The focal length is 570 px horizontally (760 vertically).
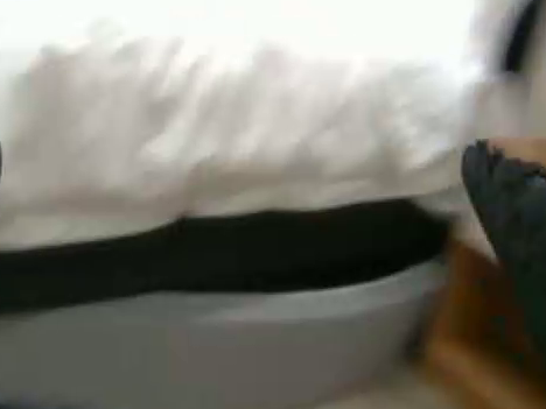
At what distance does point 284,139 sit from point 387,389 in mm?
571

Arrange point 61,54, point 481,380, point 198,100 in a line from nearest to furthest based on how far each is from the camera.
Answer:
point 61,54, point 198,100, point 481,380

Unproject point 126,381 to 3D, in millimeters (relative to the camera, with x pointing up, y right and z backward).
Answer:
(-211, -234, -886)

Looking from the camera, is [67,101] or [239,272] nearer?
[67,101]

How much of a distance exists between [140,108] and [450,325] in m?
0.910

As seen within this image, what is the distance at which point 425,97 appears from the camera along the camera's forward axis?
104.2cm

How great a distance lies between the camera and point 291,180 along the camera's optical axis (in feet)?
3.117

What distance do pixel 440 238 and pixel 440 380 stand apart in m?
0.236

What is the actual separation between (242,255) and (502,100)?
83.6cm

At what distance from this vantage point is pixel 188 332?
35.91 inches

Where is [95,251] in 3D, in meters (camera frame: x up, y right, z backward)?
(-0.050, -0.254, -0.784)

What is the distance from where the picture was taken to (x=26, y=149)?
624mm

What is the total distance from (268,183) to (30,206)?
0.385 m

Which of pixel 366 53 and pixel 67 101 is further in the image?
pixel 366 53

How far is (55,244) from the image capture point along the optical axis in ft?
2.409

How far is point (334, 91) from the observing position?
95.2 centimetres

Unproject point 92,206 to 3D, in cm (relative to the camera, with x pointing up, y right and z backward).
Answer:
(-0.3, -24.0, -72.7)

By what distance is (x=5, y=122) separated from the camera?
59.2 cm

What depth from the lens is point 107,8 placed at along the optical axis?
2.163 feet

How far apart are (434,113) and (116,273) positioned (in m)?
0.591

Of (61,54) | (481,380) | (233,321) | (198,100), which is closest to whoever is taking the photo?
(61,54)

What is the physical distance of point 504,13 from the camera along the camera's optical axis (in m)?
1.398
